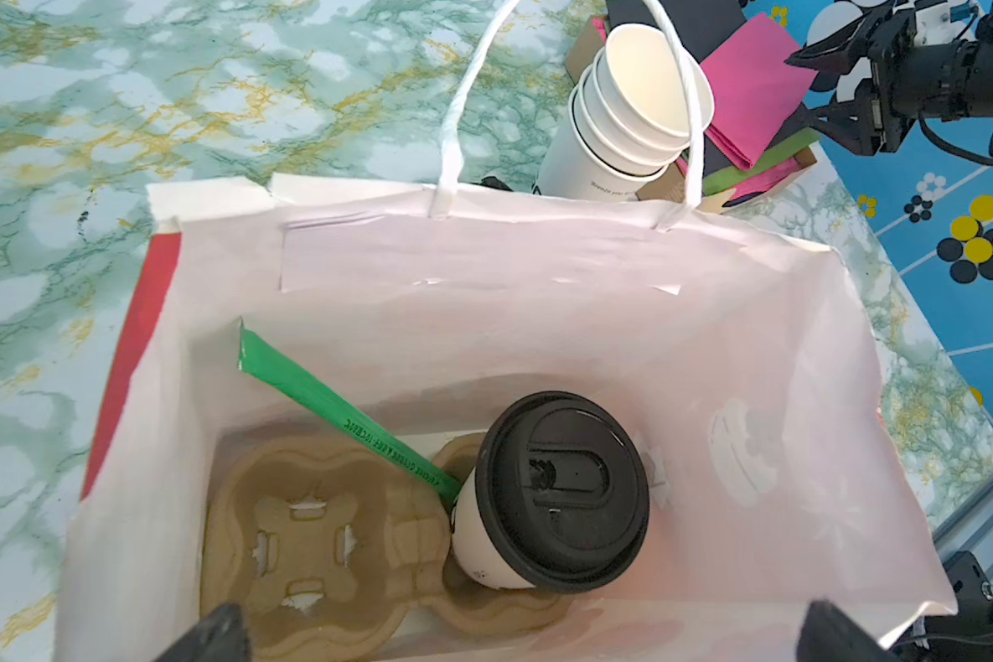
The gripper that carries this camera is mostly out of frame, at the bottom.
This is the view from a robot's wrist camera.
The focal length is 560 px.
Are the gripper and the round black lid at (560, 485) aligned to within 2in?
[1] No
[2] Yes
[1] No
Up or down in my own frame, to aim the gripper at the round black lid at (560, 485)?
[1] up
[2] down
[2] down
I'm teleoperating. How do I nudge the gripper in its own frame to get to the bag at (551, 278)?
0.5in to the right, 0.2in up, 4.9in forward
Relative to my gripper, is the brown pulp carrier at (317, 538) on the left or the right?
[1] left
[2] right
[1] left
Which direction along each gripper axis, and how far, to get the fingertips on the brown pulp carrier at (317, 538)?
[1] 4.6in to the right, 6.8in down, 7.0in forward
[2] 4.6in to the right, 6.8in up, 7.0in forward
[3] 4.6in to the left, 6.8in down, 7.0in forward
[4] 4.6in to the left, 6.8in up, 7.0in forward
[3] 4.6in to the left, 6.8in down, 7.0in forward
